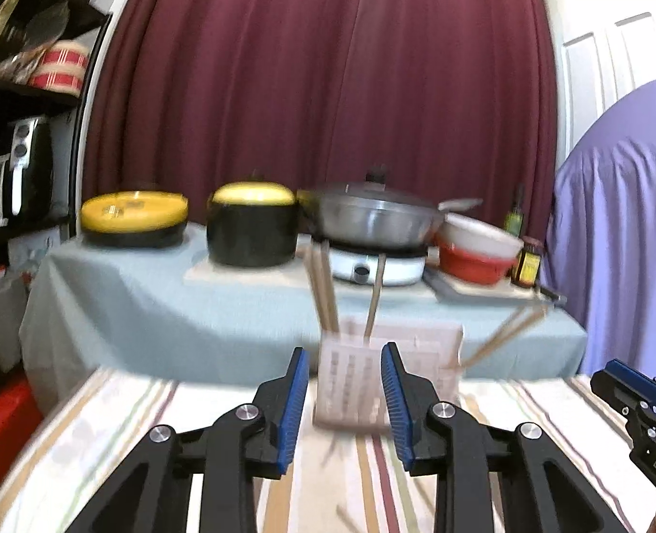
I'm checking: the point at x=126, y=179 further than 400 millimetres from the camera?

Yes

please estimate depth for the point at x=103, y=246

511 millimetres

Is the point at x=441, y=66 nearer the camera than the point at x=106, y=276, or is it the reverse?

The point at x=106, y=276

